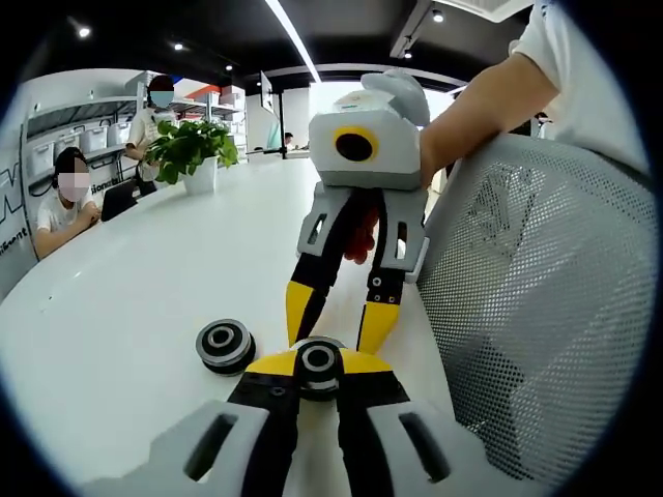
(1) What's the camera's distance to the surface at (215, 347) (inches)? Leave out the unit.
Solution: 4.8
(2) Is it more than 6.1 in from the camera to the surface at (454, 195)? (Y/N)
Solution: Y
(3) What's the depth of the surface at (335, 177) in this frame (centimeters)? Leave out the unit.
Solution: 15.4
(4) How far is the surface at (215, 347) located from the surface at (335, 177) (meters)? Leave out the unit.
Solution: 0.146
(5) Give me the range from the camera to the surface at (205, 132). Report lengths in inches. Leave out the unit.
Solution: 23.7
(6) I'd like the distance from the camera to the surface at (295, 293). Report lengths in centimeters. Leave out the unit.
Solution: 14.8
